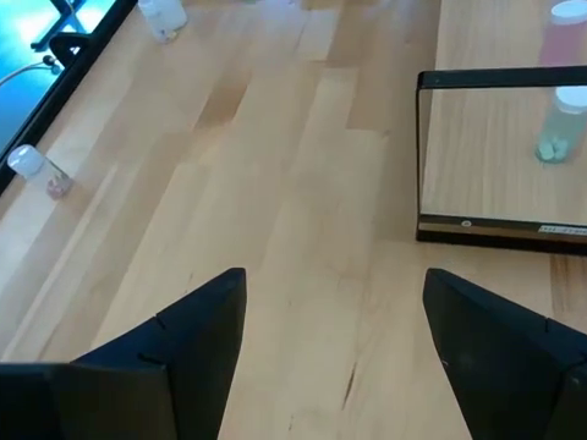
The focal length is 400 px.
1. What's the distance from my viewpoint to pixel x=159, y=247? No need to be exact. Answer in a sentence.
I'd estimate 409 mm.
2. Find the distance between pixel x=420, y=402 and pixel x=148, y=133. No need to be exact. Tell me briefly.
About 434 mm.
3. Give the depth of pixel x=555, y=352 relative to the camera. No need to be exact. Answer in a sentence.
I'd estimate 61 mm.
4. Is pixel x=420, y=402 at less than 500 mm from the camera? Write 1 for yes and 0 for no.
1
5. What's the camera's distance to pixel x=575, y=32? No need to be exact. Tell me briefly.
Roughly 294 mm.
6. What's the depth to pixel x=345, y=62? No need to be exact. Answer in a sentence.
I'd say 493 mm.
